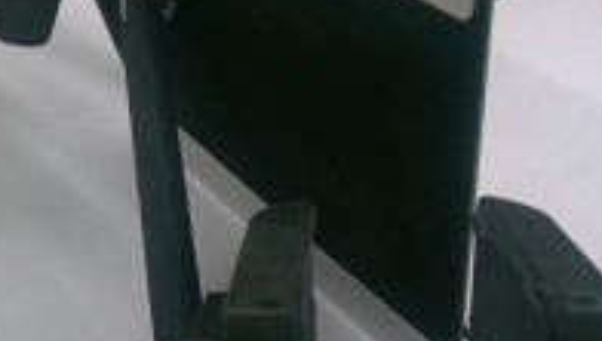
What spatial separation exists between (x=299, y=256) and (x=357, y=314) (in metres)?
0.118

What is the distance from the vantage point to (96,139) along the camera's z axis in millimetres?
271

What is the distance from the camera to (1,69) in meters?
0.307

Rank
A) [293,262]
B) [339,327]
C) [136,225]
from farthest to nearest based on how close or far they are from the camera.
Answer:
[136,225] → [339,327] → [293,262]

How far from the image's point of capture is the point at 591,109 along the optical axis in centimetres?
29.4

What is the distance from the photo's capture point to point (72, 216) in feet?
0.781

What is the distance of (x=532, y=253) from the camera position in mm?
82

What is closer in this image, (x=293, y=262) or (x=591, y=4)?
(x=293, y=262)

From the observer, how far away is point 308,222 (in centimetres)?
9.5

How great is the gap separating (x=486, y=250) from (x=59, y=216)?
186 mm

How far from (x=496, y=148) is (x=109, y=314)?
0.535 feet

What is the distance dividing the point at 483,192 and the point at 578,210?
36 mm

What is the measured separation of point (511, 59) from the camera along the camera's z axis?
32.5cm

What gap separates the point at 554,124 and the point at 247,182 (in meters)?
0.147

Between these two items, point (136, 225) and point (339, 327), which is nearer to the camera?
point (339, 327)

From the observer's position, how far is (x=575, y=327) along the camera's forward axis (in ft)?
0.226

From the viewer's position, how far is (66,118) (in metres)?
0.281

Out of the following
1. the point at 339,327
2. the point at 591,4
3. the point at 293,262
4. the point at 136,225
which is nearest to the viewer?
the point at 293,262

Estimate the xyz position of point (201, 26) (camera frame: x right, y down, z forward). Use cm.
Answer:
(-2.6, -3.7, 17.8)

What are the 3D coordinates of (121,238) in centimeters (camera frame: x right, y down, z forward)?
(-6.1, 2.3, 23.0)

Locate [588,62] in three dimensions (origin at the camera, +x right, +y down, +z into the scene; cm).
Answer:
(14.1, -5.3, 32.3)

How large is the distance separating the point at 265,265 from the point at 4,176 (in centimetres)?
20.1
